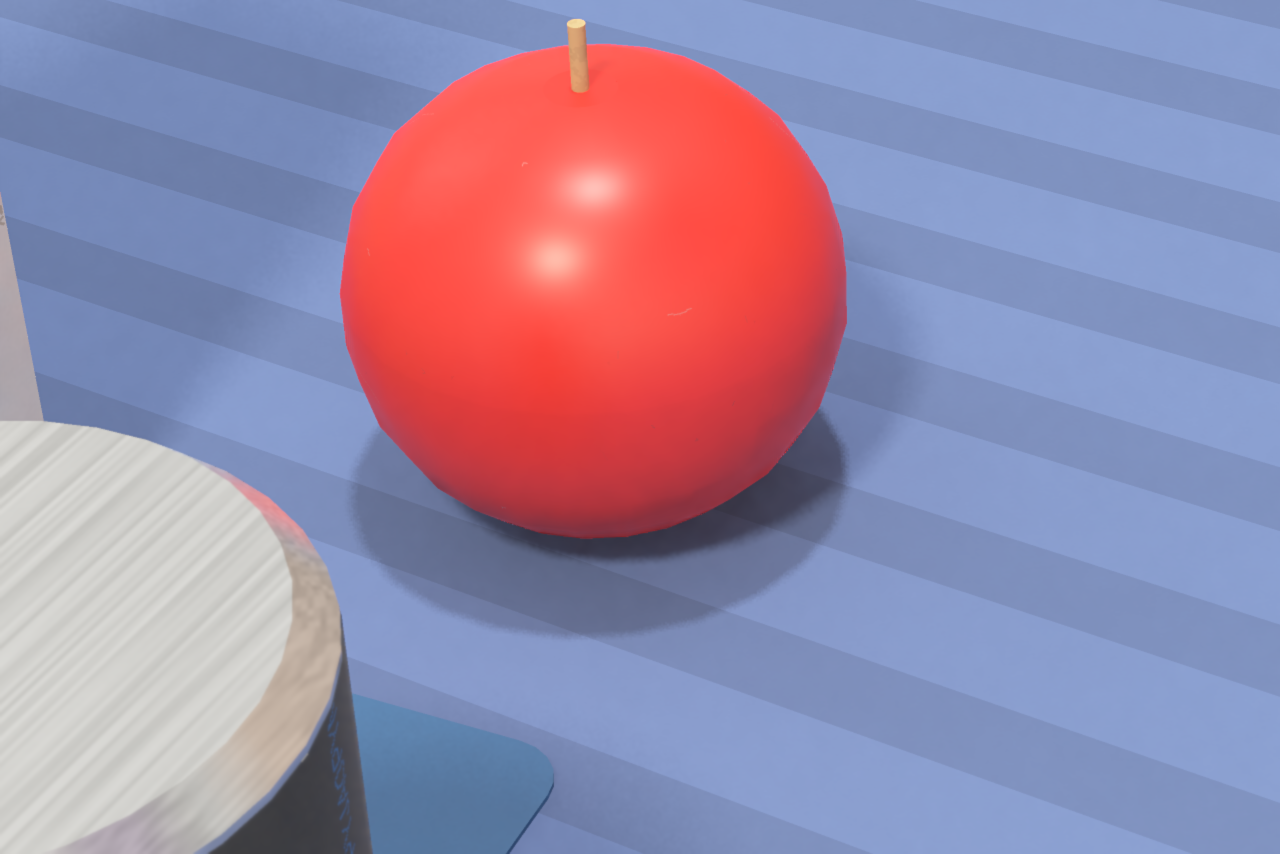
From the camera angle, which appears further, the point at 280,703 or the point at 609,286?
the point at 609,286

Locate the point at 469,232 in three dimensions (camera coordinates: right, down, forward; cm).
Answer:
(-2.3, -2.6, 45.3)

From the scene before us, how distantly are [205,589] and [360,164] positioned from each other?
10.97 inches

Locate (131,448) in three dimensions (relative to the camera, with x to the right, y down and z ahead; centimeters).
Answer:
(-4.9, 0.2, 32.6)

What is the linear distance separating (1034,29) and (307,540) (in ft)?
1.04

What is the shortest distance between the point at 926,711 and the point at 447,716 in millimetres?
66

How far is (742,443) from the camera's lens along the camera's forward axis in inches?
18.26

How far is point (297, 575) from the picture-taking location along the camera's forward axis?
31.0 centimetres

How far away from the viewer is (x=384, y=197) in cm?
46.6

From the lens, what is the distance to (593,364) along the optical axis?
449 millimetres

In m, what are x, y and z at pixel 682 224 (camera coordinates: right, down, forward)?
(0.006, -0.027, 0.451)

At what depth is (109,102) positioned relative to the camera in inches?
23.66

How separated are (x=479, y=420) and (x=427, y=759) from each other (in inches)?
1.83

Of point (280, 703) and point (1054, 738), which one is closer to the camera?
point (280, 703)

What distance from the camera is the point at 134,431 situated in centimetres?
51.9

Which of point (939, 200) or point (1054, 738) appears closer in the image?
point (1054, 738)

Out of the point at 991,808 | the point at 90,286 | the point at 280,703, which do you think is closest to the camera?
the point at 280,703

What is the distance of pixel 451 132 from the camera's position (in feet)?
1.52

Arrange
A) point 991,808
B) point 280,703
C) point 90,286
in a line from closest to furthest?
point 280,703 < point 991,808 < point 90,286

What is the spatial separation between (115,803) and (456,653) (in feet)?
0.62

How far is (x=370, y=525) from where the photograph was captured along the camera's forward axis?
1.629ft

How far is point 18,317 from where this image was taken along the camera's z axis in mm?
466

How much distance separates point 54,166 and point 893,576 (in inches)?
7.28
